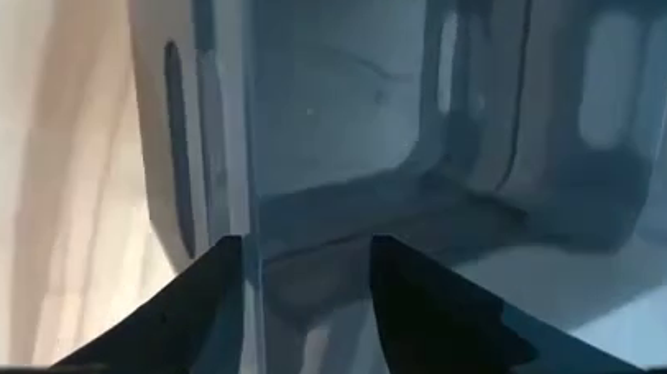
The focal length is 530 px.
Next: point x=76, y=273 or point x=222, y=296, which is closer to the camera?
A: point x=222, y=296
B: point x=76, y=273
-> A
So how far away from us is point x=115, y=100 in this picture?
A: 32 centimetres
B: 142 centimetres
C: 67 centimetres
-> A
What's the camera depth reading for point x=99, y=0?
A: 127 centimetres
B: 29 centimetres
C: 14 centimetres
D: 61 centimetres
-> B
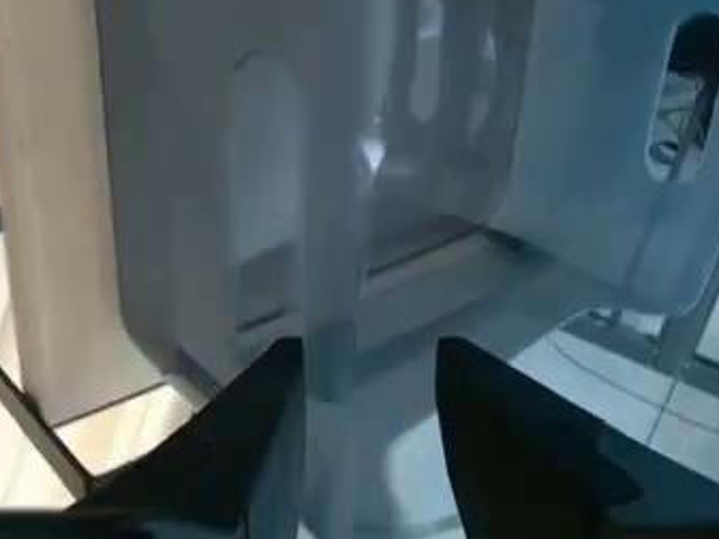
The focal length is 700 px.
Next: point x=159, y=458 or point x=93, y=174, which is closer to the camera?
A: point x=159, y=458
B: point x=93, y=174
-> A
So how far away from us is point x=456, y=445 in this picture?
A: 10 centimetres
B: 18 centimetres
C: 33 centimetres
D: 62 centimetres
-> A
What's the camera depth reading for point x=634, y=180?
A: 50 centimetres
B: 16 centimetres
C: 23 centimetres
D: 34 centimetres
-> C
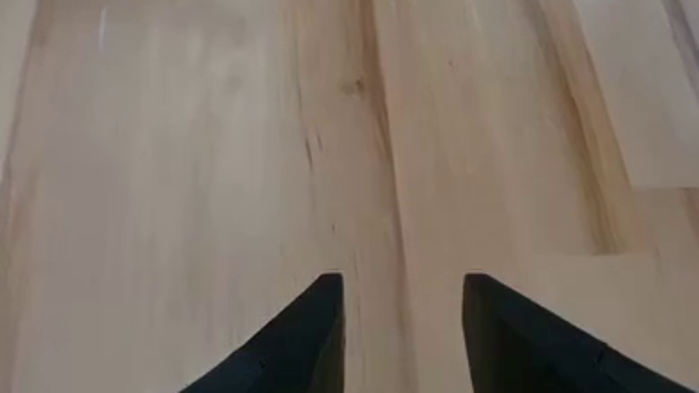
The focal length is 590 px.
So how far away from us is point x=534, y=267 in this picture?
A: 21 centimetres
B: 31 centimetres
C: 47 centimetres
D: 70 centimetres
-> A
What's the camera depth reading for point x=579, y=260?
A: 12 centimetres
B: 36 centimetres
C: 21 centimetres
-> C
